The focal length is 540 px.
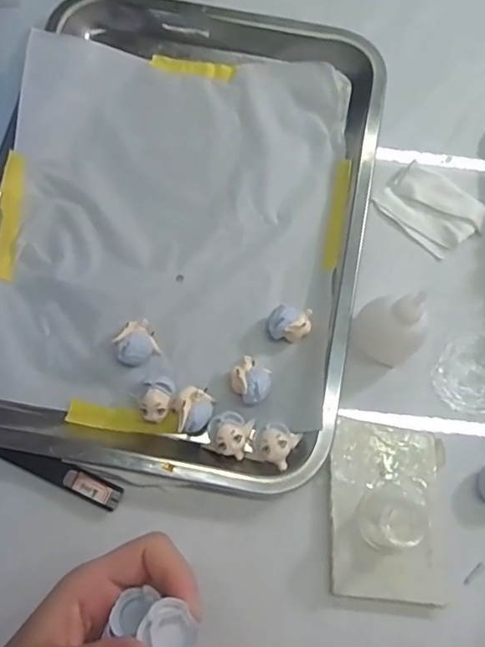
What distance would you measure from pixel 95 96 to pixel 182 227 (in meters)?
0.12

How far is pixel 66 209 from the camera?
1.293 feet

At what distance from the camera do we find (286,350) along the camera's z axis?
372 mm

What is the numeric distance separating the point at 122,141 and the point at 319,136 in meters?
0.15

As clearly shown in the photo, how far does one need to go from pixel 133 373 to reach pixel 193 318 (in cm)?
5.4

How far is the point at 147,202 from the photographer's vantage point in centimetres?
40.0

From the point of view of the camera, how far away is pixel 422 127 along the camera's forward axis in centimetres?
42.1

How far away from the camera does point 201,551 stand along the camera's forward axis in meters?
0.34

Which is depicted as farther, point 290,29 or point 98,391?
point 290,29

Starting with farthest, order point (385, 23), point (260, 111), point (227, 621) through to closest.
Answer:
1. point (385, 23)
2. point (260, 111)
3. point (227, 621)

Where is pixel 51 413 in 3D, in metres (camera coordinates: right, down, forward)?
(-0.122, 0.057, 0.360)

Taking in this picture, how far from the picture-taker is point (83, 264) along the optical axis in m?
0.38

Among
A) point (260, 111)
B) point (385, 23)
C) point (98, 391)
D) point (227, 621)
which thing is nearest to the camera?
point (227, 621)

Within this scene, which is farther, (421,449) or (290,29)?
(290,29)

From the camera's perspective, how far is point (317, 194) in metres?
0.40

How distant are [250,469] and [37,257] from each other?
0.20 m

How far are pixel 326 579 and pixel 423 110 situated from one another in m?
0.35

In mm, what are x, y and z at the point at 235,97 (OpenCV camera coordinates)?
(-4, -177, 422)

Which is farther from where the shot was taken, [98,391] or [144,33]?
[144,33]

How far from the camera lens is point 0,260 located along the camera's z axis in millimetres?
382

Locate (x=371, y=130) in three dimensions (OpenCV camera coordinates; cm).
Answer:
(9.6, -14.3, 39.5)

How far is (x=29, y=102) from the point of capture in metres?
0.40

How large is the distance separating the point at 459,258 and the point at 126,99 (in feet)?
0.91
